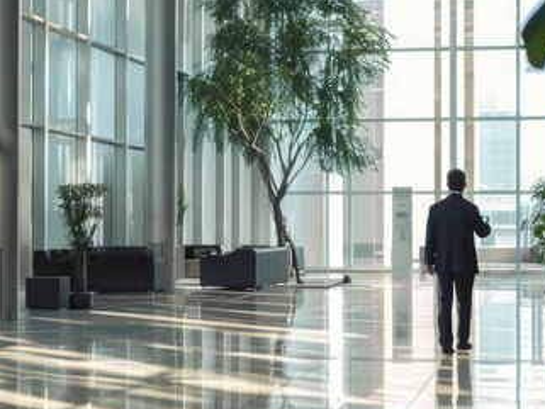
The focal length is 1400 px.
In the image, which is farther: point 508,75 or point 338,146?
point 508,75

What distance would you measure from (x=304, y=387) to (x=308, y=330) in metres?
5.68

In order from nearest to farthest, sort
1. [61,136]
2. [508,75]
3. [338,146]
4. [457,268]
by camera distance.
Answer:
[457,268] < [61,136] < [338,146] < [508,75]

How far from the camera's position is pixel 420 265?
34149 millimetres

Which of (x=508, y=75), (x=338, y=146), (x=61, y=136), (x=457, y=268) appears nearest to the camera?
(x=457, y=268)

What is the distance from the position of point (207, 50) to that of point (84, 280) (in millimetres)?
11951

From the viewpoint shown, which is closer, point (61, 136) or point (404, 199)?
point (61, 136)

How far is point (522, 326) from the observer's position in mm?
16140

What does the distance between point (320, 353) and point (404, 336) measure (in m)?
2.26

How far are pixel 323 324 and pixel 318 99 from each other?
12676mm

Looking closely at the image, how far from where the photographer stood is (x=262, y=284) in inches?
1014

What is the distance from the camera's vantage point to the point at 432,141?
3432cm

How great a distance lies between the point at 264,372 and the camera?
36.1 feet

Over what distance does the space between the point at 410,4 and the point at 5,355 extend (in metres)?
23.9

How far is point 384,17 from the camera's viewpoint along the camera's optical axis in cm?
3487

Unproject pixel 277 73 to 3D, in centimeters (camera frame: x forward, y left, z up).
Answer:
(2815, -10, 263)

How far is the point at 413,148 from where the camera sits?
3451 cm

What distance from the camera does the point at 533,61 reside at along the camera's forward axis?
677 mm

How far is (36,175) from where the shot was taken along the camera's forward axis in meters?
23.0

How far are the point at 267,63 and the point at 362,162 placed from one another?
2919 millimetres

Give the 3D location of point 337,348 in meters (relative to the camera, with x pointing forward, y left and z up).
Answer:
(13.22, -0.61, -1.36)

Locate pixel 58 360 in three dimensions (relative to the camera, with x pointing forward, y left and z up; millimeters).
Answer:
(11870, 1813, -1324)

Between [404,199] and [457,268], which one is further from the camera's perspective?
[404,199]
